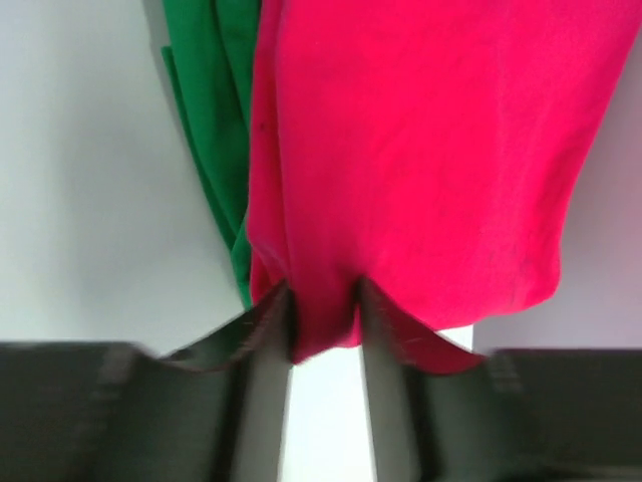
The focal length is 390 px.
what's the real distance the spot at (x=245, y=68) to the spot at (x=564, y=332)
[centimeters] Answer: The spot at (x=245, y=68) and the spot at (x=564, y=332) sit about 28.7 cm from each other.
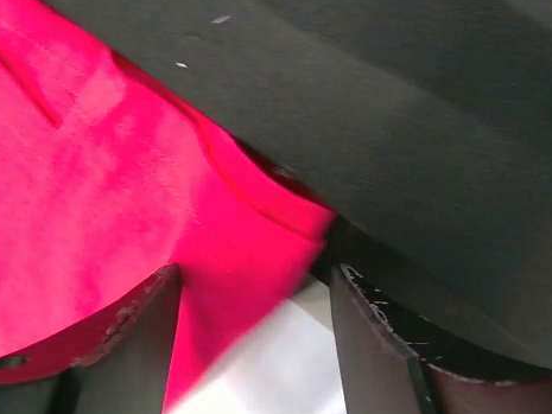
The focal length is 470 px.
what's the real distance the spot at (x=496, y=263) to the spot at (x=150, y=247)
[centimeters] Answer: The spot at (x=496, y=263) and the spot at (x=150, y=247) sit about 10.1 cm from each other.
